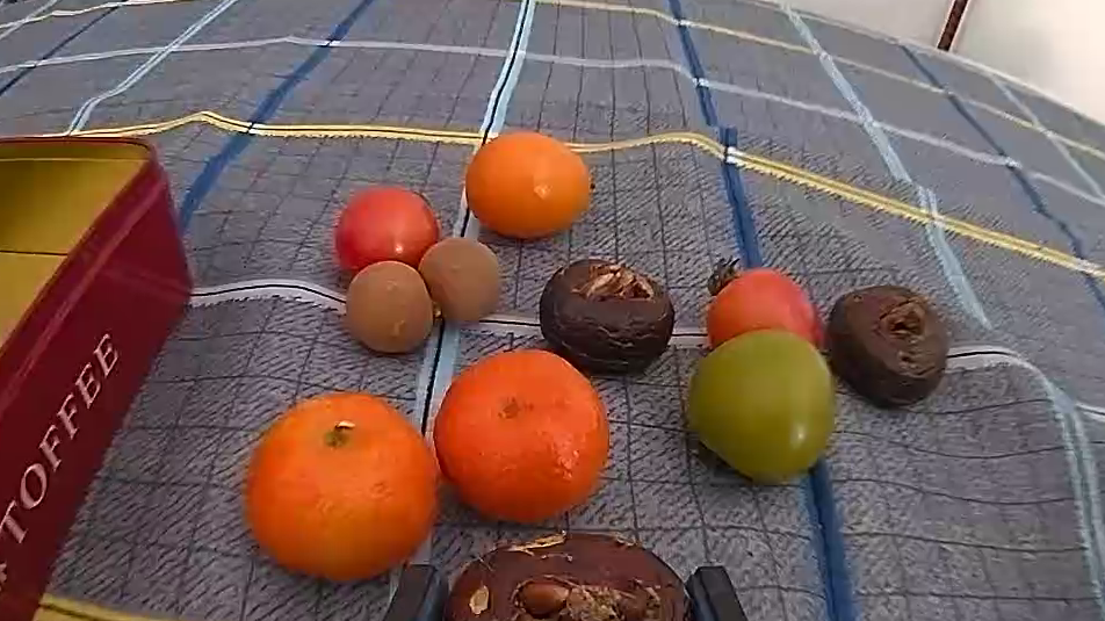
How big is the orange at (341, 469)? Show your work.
Real span ≈ 3.9 cm
Opposite edges: (341, 392), (341, 580)
Apparent span = 580 − 392 = 188 px
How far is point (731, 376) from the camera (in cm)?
16.9
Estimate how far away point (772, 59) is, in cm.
41.4
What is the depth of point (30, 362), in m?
0.12
